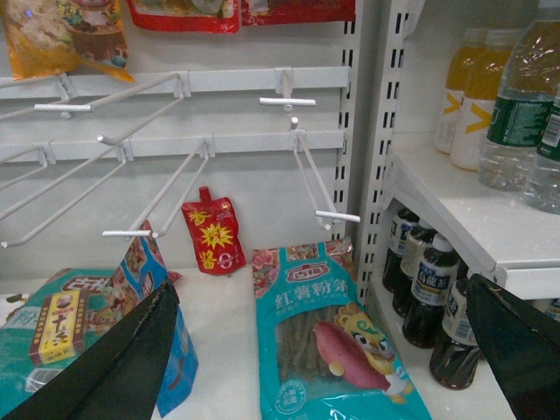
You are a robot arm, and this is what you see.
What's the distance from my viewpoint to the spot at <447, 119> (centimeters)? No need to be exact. approximately 55 cm
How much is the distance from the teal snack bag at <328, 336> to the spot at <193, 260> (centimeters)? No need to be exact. approximately 34 cm
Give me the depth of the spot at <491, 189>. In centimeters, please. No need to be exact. approximately 46 cm
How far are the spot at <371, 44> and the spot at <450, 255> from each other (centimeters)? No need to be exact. approximately 36 cm
